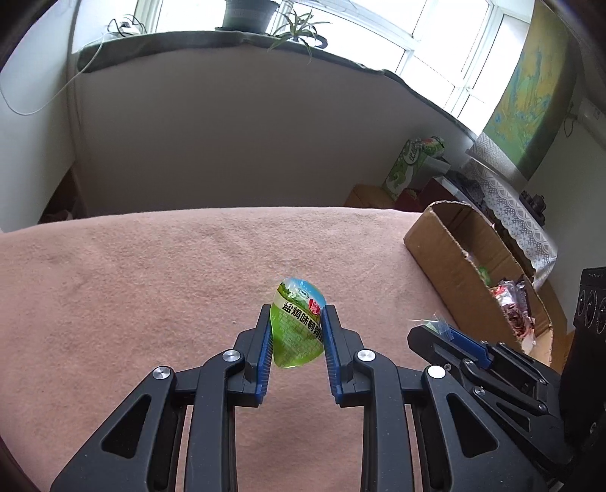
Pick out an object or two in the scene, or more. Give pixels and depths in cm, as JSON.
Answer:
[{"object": "green packet", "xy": [297, 326], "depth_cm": 10.5}]

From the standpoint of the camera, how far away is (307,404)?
13.4 centimetres

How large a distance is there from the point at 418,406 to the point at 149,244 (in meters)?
0.216

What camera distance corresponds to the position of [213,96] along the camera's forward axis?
44.7 centimetres

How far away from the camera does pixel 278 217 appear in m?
0.242

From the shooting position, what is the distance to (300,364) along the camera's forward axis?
10.8cm

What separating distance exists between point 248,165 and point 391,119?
1.651ft

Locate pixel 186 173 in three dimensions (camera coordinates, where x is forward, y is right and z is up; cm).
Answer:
(59.3, -32.2, 22.6)

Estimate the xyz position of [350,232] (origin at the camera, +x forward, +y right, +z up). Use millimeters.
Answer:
(259, 58, 23)

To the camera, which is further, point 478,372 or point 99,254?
point 99,254

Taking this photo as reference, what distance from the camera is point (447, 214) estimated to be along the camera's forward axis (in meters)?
0.284

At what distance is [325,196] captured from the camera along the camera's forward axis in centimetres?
86.9

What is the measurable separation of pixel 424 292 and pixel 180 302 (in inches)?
9.49

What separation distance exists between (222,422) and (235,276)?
0.141 m

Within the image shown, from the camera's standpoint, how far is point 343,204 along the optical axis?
3.102 feet

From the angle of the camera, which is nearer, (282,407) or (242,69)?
(282,407)

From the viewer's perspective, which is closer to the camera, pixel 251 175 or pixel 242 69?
pixel 242 69

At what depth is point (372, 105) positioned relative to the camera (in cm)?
59.9
